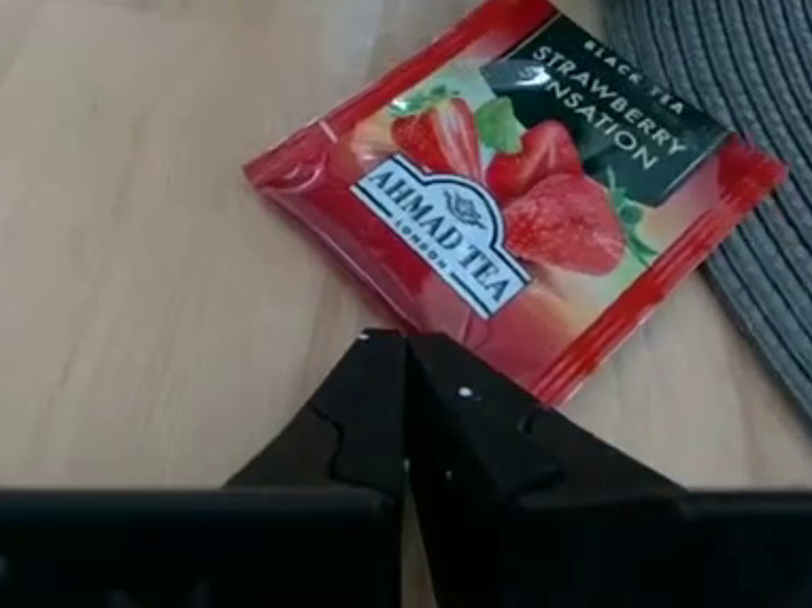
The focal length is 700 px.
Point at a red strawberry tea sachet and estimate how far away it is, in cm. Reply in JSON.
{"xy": [521, 190], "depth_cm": 11.4}
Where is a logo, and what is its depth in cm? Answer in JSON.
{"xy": [436, 207], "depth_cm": 11.2}
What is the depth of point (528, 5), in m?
0.133
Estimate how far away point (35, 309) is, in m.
0.099
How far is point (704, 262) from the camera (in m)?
0.112
